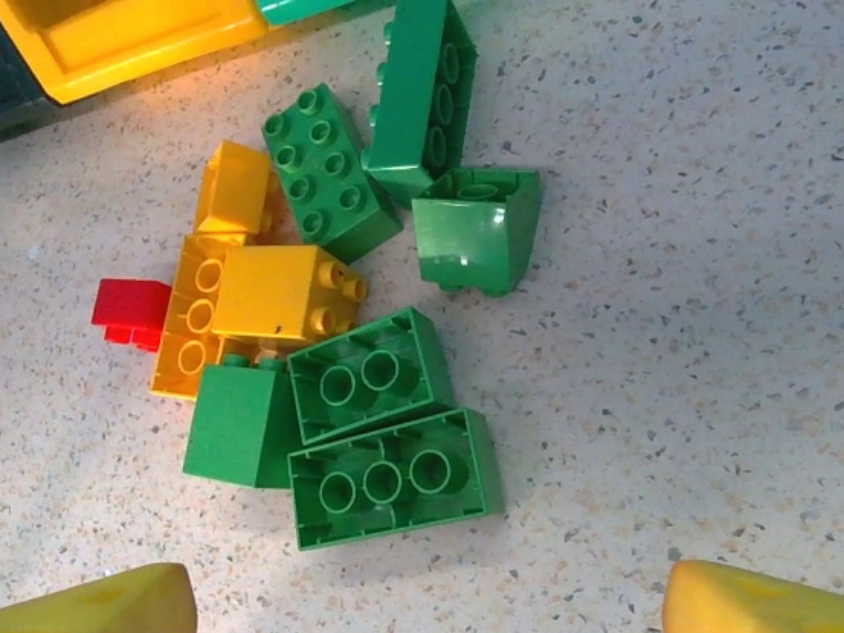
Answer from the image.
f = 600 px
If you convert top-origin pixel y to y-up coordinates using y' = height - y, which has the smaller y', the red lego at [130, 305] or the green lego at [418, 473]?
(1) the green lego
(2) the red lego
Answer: 1
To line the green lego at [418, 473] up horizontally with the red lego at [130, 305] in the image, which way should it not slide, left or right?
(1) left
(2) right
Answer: 2
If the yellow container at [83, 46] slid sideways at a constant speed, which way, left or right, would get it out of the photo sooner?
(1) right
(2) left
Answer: 2
